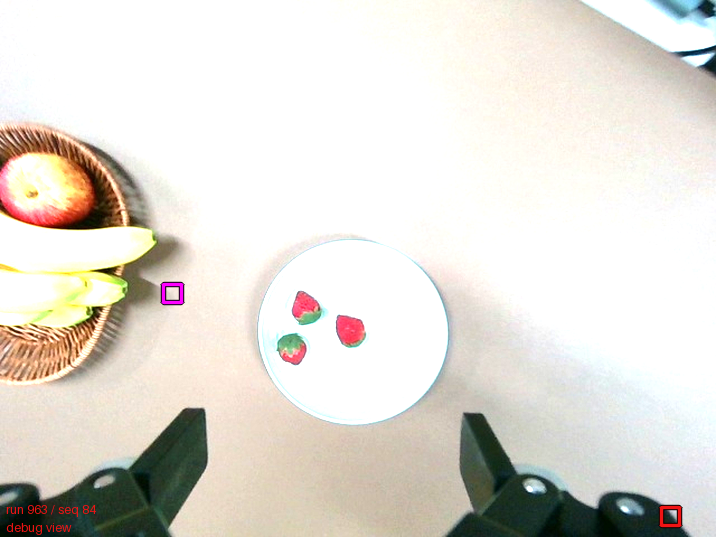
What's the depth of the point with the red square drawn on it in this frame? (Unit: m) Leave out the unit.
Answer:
0.092
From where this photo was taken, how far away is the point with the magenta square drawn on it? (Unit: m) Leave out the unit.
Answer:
0.484
